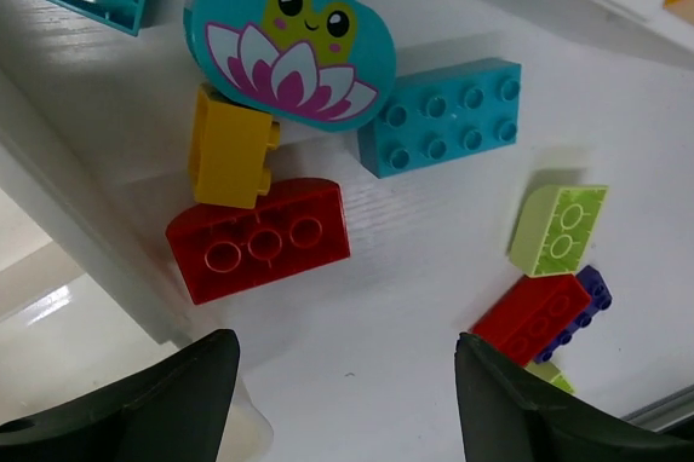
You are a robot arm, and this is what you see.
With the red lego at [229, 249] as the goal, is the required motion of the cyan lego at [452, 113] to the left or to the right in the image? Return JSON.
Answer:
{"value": "left"}
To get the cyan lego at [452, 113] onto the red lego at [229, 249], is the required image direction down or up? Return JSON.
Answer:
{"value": "down"}
